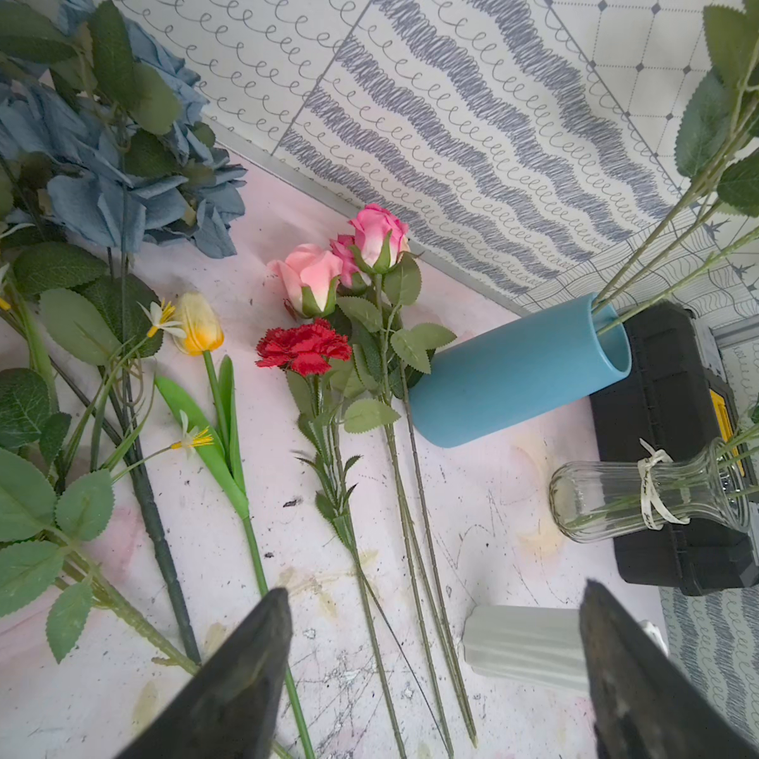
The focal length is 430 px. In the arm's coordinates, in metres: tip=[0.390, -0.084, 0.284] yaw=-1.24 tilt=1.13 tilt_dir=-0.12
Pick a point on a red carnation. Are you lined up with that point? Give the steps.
Red carnation: at (300, 349)
Going straight down, the gripper lands at: (152, 611)
Offset right in the picture ≈ 0.041 m
Offset up in the picture ≈ 0.166 m
Picture right, in the arm's axes = (cos(yaw), sin(yaw)) = (cos(-1.24), sin(-1.24)) = (0.325, -0.946)
Picture up, in the arm's axes = (-sin(yaw), cos(yaw)) = (0.946, 0.325)
Move = offset right × picture right + offset up × picture up = 0.041 × (0.325, -0.946) + 0.166 × (0.946, 0.325) = (0.170, 0.015) m
Goal = tip + move = (0.390, -0.084) + (0.170, 0.015) = (0.560, -0.069) m
Distance to move = √(0.170² + 0.015²) = 0.171 m
Lined up (within 0.02 m)? 0.171 ≥ 0.02, so no
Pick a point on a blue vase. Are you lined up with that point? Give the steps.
Blue vase: at (540, 362)
Going straight down, the gripper lands at: (152, 611)
Offset right in the picture ≈ 0.200 m
Offset up in the picture ≈ 0.170 m
Picture right, in the arm's axes = (cos(yaw), sin(yaw)) = (cos(-1.24), sin(-1.24)) = (0.325, -0.946)
Picture up, in the arm's axes = (-sin(yaw), cos(yaw)) = (0.946, 0.325)
Move = offset right × picture right + offset up × picture up = 0.200 × (0.325, -0.946) + 0.170 × (0.946, 0.325) = (0.226, -0.134) m
Goal = tip + move = (0.390, -0.084) + (0.226, -0.134) = (0.616, -0.218) m
Distance to move = √(0.226² + (-0.134)²) = 0.263 m
Lined up (within 0.02 m)? 0.263 ≥ 0.02, so no
